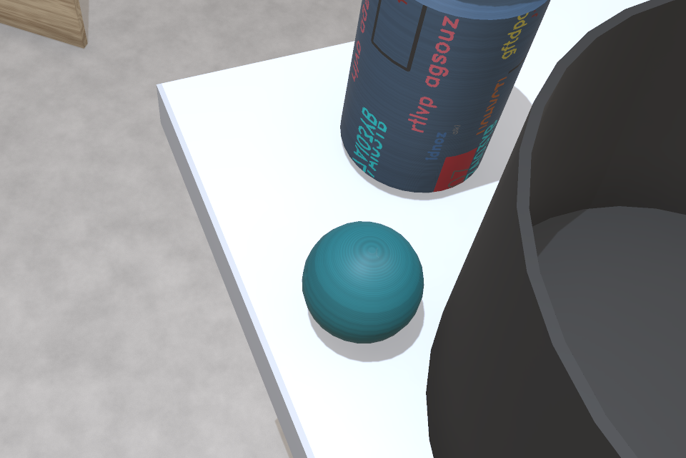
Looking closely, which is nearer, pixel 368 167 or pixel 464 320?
pixel 464 320

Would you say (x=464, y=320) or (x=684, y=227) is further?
(x=684, y=227)

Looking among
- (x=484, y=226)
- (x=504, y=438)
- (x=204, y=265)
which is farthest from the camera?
(x=204, y=265)

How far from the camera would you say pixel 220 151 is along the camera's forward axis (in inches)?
12.67

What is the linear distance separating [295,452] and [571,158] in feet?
0.479

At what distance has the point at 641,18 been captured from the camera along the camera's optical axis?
226 mm

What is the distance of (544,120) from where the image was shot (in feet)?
0.738

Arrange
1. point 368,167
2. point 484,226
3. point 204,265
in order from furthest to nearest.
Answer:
point 204,265 → point 368,167 → point 484,226

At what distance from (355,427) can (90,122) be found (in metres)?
1.092

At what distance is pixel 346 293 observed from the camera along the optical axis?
25.0cm

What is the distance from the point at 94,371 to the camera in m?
1.017

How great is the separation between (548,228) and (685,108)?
70mm

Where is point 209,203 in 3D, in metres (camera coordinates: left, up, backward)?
(0.053, 0.010, -0.307)

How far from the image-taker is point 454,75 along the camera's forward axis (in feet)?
0.850

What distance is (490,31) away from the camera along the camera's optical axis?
0.244m

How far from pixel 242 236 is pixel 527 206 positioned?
0.482 feet

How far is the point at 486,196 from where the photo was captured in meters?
0.326

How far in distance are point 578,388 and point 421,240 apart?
158 mm

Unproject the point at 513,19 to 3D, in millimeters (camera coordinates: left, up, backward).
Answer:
(-54, 66, -242)

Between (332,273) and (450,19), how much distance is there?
0.291 feet

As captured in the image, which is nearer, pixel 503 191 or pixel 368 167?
pixel 503 191

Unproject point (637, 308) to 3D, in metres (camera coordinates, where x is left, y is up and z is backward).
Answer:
(-0.114, -0.031, -0.299)

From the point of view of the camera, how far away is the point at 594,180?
30.5cm
